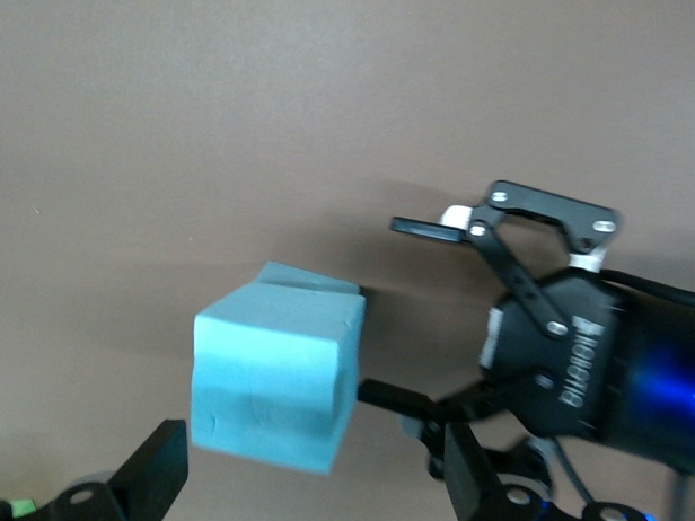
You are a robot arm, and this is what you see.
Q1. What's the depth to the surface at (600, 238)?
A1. 200 millimetres

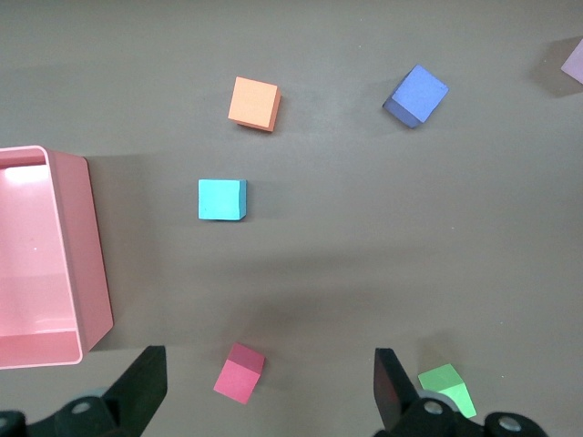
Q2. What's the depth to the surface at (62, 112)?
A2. 572 millimetres

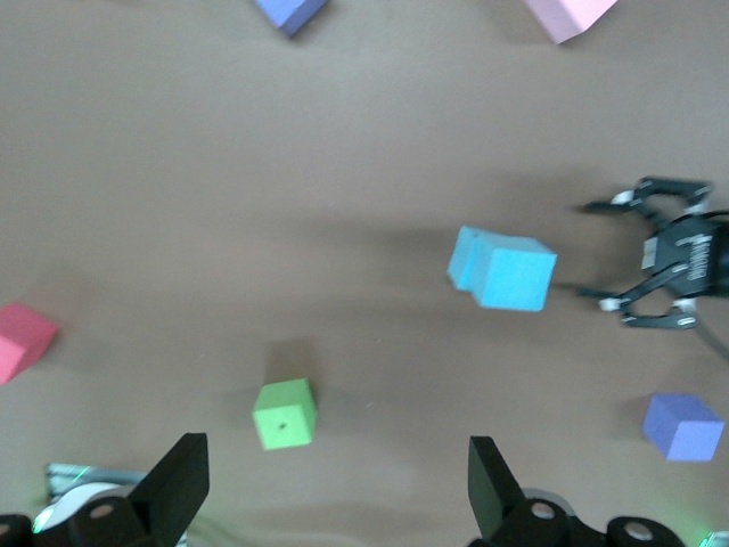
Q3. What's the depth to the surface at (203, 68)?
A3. 465 millimetres

